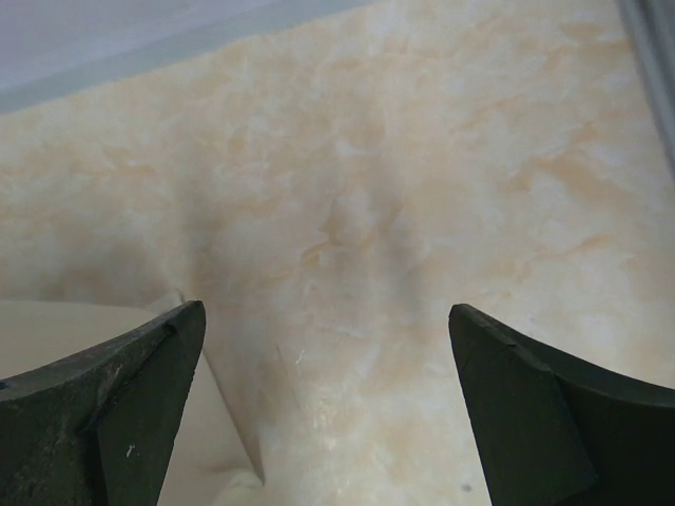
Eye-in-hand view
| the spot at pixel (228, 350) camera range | 11.5 inches. |
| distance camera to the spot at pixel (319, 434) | 10.9 inches. |
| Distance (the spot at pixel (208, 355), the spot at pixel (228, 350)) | 0.6 inches. |
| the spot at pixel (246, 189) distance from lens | 11.9 inches. |
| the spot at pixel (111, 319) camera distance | 12.1 inches. |
